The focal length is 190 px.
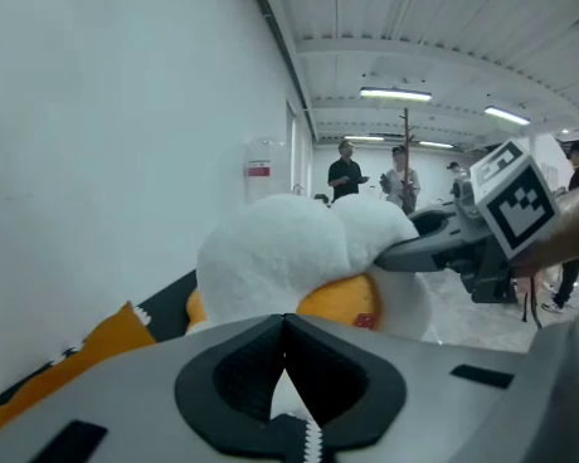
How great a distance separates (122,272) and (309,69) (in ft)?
11.323

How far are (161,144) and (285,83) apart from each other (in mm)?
2368

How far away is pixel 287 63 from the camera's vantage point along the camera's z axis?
2.192 m

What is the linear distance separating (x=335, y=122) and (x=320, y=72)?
258.3 cm

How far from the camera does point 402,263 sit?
0.588 ft

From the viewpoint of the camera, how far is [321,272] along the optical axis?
0.535 feet

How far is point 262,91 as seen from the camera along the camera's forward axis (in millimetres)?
1416

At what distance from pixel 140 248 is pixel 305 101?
4.085 meters

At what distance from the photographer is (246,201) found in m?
1.264

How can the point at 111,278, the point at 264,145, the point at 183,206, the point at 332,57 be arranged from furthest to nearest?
1. the point at 332,57
2. the point at 264,145
3. the point at 183,206
4. the point at 111,278

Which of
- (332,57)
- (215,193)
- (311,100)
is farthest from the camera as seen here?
(311,100)

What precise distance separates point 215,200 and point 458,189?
37.43 inches

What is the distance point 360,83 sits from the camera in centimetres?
278.9

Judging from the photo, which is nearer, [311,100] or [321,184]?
[311,100]

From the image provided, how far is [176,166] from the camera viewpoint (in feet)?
2.101

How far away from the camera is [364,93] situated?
8.477 feet

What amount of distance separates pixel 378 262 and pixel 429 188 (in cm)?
651.8

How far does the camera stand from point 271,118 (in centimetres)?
168.7

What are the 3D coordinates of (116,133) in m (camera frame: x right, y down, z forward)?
(-0.485, -0.272, 0.381)

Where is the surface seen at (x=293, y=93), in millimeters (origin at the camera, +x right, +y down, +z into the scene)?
(86, -2321, 2770)

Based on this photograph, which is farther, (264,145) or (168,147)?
(264,145)

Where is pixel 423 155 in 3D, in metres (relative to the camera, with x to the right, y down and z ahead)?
(4.111, -2.302, 4.899)

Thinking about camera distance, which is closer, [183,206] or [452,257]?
[452,257]
